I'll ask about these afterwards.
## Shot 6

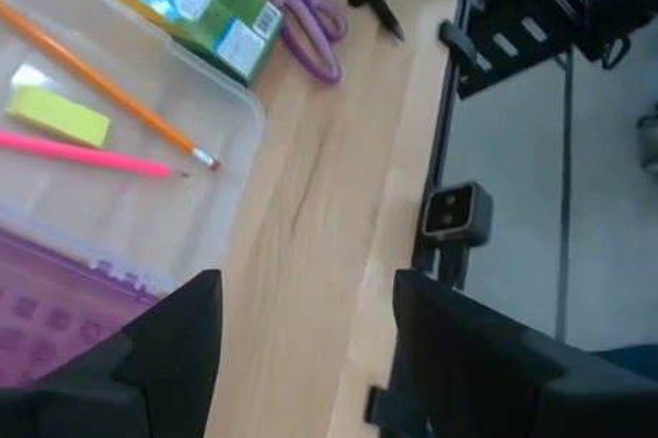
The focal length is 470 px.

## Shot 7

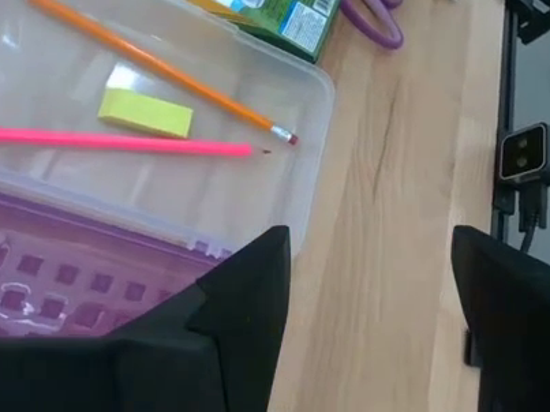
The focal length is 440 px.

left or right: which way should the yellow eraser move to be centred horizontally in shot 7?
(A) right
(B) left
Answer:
A
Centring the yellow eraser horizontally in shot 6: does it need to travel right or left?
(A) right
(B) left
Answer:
A
